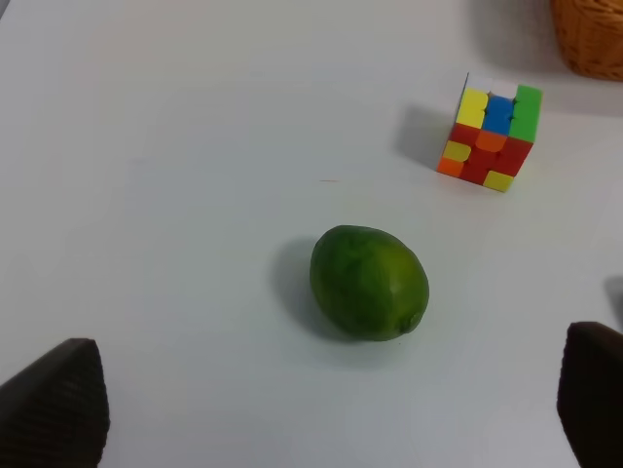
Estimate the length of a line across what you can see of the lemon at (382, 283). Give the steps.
True size ≈ 6.0 cm
Edges: (310, 283), (427, 283)
Size in the image = 427 - 310 = 117 px
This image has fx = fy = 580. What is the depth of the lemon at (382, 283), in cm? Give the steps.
Distance from the camera = focal length × true size / size in the image = 580 × 6.0 / 117 = 29.7 cm
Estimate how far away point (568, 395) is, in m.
0.113
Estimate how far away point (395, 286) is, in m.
0.279
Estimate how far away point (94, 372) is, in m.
0.116
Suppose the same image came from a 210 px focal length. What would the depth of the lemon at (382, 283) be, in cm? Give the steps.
Distance from the camera = focal length × true size / size in the image = 210 × 6.0 / 117 = 10.8 cm
